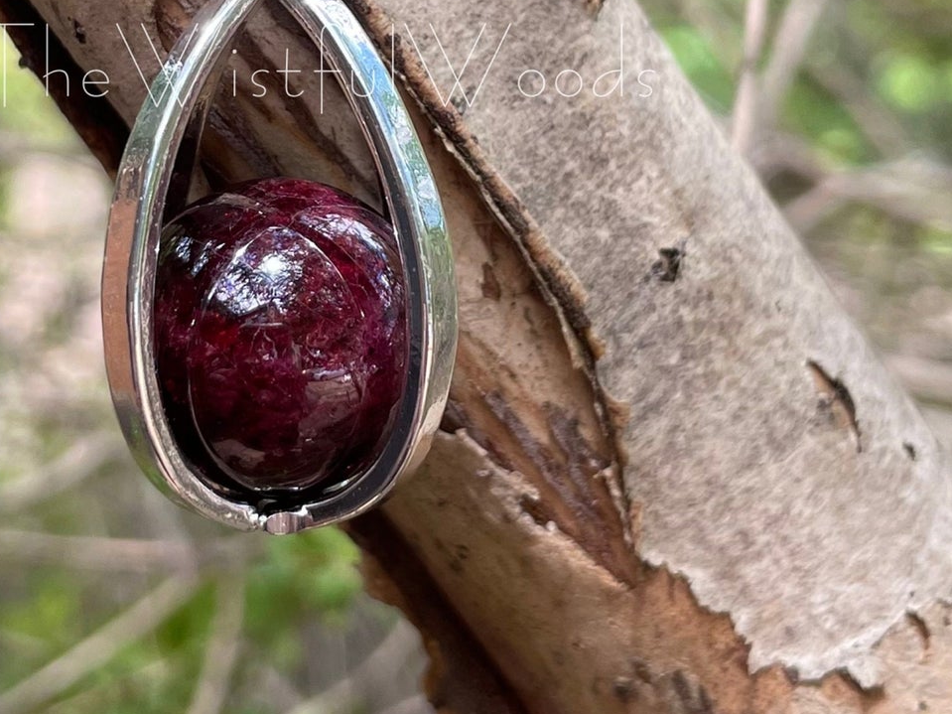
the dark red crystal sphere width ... 17 millimeters
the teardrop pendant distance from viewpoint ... 115 millimeters
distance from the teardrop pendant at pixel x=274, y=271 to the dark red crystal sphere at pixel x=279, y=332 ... 4 millimeters
